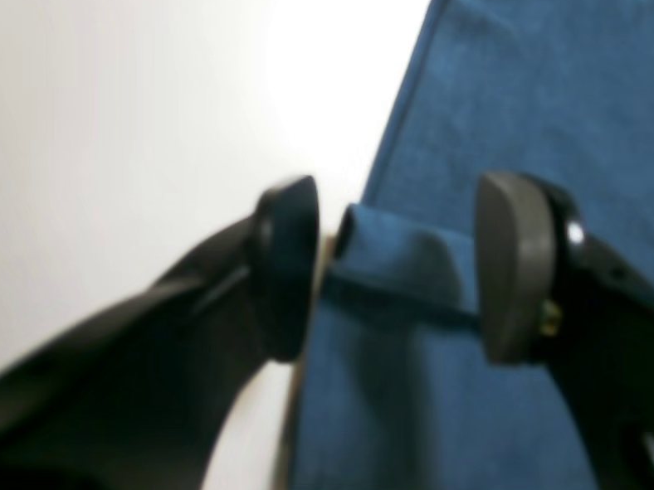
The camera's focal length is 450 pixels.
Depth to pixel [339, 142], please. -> 15.9cm
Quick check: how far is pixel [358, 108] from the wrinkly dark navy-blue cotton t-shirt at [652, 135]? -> 12.4cm
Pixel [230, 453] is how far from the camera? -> 16.1cm
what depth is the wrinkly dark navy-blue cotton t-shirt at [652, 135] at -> 16.7cm
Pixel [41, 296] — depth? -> 15.7cm
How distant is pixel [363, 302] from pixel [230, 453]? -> 6.8cm
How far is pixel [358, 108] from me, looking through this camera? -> 15.9cm
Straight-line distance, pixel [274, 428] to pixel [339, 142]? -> 10.1cm
